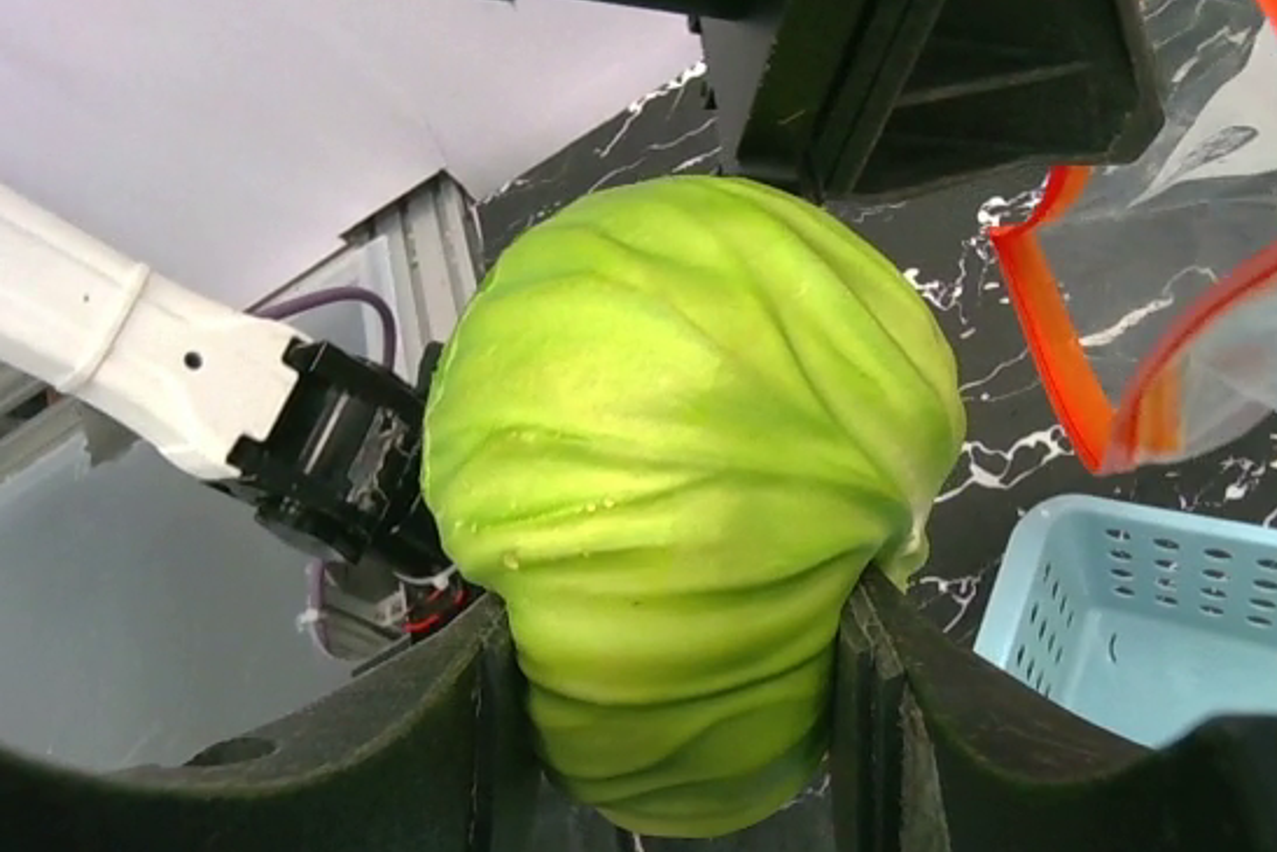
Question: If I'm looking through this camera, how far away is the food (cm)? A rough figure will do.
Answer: 11 cm.

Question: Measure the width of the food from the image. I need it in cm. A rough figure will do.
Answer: 6 cm.

